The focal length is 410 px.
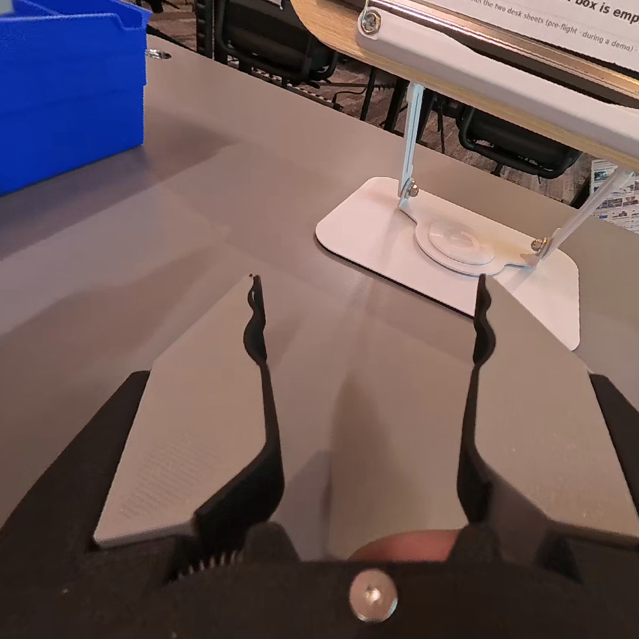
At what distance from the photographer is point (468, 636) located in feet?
0.147

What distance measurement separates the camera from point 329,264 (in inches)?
12.23

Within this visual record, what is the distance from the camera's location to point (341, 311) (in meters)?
0.276

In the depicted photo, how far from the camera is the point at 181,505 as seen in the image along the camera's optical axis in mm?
67

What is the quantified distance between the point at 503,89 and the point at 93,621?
24.6cm

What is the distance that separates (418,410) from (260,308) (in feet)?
0.440

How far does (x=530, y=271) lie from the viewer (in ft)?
1.144

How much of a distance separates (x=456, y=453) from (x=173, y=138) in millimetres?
379

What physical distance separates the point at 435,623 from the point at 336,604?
1.2 centimetres

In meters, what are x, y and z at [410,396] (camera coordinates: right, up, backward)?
(0.054, -0.045, -0.233)

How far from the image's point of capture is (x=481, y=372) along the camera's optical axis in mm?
86

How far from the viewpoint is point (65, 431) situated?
193 millimetres

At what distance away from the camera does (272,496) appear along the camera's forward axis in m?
0.077

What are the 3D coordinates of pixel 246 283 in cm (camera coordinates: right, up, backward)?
(-2.1, 1.1, -12.8)

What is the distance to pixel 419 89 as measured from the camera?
0.864 ft

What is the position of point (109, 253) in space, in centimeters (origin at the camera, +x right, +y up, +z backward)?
(-13.1, 4.2, -28.0)

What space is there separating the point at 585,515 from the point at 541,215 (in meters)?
0.472
